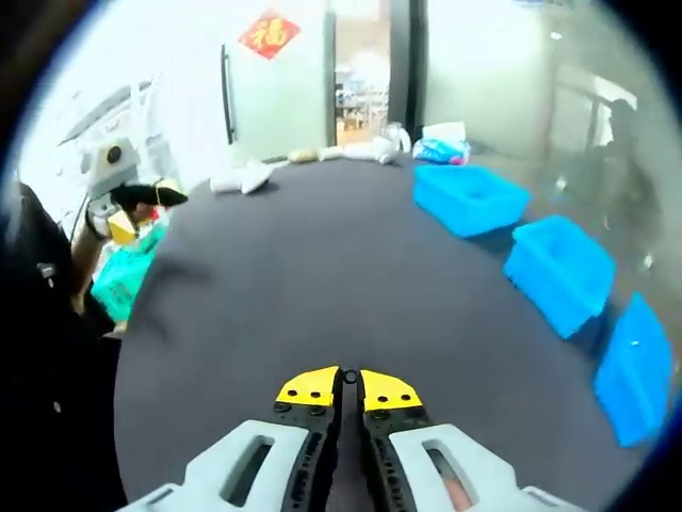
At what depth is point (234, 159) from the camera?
1.379 meters

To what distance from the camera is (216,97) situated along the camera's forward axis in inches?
40.51

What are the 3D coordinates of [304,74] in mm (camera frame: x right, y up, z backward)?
(-321, 1283, -1109)

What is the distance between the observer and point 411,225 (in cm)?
27.6

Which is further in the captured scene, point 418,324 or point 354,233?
point 354,233

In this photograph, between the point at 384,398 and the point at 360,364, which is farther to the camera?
the point at 360,364

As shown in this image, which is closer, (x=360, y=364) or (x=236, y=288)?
(x=360, y=364)

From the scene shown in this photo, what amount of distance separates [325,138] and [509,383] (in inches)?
67.65

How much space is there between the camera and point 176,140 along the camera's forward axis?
43.87 inches

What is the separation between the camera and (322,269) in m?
0.216

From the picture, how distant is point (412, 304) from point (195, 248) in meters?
0.272

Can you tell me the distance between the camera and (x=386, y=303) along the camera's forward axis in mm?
184

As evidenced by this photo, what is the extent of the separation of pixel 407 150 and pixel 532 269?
535 millimetres

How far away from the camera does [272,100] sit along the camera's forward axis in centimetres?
118.4

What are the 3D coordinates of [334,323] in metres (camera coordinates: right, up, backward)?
(-0.013, -0.047, -0.170)

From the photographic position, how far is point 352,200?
12.99 inches

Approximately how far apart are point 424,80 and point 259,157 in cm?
129.8

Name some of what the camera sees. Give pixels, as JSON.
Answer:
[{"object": "tiny dark ring", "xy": [350, 374]}, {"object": "bins", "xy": [563, 273]}, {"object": "green bag", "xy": [124, 273]}]
